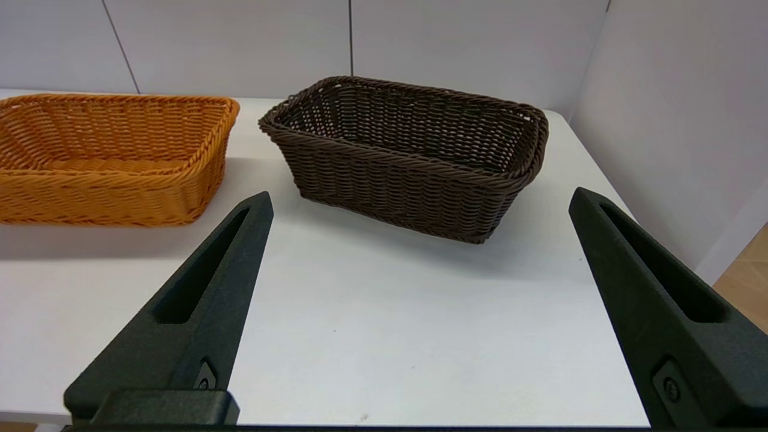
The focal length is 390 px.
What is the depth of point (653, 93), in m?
0.472
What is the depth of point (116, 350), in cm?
6.8
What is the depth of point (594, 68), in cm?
61.7
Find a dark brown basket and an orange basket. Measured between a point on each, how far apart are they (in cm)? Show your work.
Dark brown basket: at (444, 179), depth ≈ 33.3 cm
Orange basket: at (113, 158), depth ≈ 51.4 cm
Difference in the image plane ≈ 41.6 cm
Depth difference = 51.4 - 33.3 = 18.1 cm
Distance = sqrt(difference in the image plane^2 + depth difference^2) = sqrt(41.6^2 + 18.1^2) = 45.4 cm
